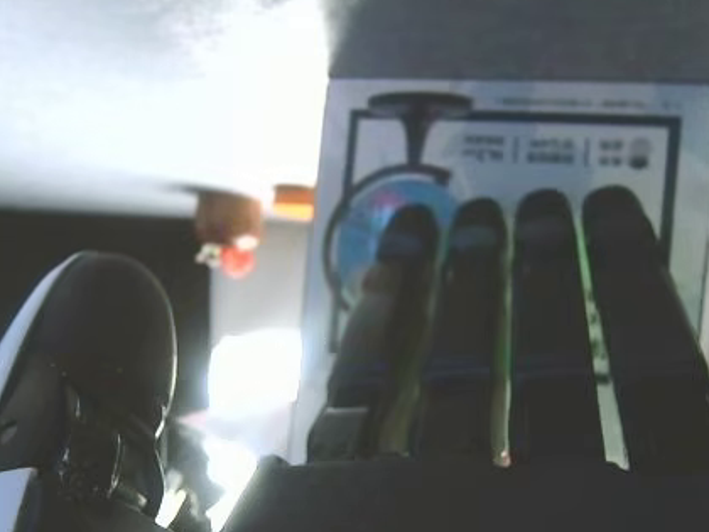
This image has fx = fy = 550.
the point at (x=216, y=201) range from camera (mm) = 522
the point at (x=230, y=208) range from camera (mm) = 521
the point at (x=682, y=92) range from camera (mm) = 215
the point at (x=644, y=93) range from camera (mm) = 217
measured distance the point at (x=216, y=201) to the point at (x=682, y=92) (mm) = 400
